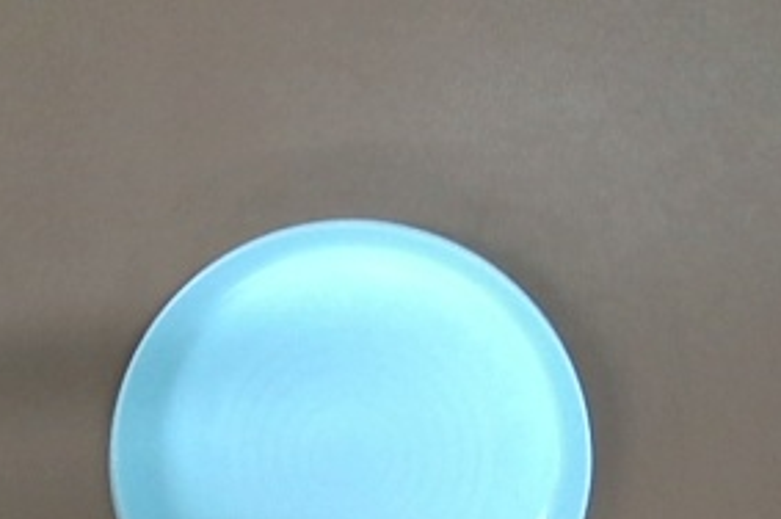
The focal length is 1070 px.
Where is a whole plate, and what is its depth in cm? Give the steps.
Location: (349, 451)
Edge pixels: (111, 458), (589, 458)
Size in pixels = 589 − 111 = 478 px
Actual size ≈ 18.4 cm
Depth = focal length × actual size / size in pixels = 1070 × 18.4 / 478 = 41.2 cm
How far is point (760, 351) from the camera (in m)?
0.41
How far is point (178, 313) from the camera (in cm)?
40.7
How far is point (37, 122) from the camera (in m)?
0.41
